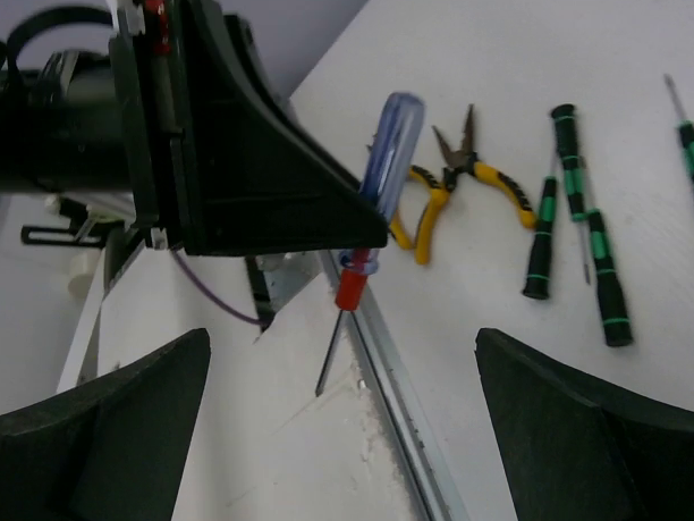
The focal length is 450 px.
Q: Answer this for the image: the spot at pixel x=499, y=81 closer to the camera than the spot at pixel x=307, y=305? Write 1 for yes and 0 for no.
A: 1
Q: Estimate the distance that separates the spot at pixel x=662, y=506 and the spot at pixel x=499, y=81. Give it in cm. Roughly is fine.
A: Best guess: 42 centimeters.
Q: Give an estimate of the distance between the spot at pixel x=688, y=314 and the spot at pixel x=464, y=51. Give it in cm. Roughly is fine.
A: Roughly 33 centimeters in a straight line.
Q: Tell me how far into the scene the spot at pixel x=464, y=51 sits, measured from the camera. Give it in cm. Roughly is fine.
A: It's 46 centimeters away.
Q: Say whether the spot at pixel x=257, y=112 is located less than 10 centimeters from the camera that shot this. Write 1 for yes and 0 for no.
A: 0
